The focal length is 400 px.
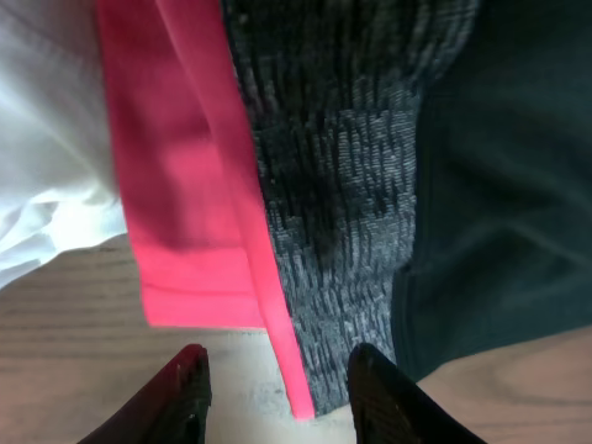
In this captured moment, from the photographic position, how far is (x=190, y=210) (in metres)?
0.115

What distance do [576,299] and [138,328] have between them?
19.4cm

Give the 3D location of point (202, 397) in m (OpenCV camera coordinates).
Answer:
(-0.021, 0.040, 0.089)

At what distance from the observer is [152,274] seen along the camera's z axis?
120 millimetres

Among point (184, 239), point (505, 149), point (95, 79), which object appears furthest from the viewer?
point (505, 149)

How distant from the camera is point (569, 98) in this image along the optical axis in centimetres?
14.1

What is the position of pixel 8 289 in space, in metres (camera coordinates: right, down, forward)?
(-0.107, 0.025, 0.143)

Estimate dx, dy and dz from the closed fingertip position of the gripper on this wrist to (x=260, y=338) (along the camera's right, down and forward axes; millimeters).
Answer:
(-11, 18, 81)

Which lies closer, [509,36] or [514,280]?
[509,36]

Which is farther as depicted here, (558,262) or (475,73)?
(558,262)

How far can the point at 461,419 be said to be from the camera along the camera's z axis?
0.745 ft

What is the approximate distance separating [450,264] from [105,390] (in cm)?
16.0

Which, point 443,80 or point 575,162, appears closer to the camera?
point 443,80

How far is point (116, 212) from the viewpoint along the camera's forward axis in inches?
4.60

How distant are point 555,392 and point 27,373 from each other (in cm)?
27.0

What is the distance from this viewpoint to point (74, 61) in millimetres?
90

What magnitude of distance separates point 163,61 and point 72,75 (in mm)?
22

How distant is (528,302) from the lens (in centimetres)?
18.0

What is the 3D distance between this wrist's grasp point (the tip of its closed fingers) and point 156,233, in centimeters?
5.0

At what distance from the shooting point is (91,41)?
92mm

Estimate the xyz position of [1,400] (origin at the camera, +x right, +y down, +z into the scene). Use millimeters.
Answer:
(-128, 77, 167)

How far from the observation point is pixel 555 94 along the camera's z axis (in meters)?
0.140

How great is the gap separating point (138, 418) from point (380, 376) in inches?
1.65

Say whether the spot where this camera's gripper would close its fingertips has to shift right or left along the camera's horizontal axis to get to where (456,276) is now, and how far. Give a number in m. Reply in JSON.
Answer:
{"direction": "right", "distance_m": 0.073}

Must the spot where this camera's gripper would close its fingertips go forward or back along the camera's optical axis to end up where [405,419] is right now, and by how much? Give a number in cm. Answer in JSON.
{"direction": "back", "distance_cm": 3.6}

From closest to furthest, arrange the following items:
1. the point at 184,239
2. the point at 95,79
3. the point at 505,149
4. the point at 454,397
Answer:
the point at 95,79 → the point at 184,239 → the point at 505,149 → the point at 454,397

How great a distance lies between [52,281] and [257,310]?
79 millimetres
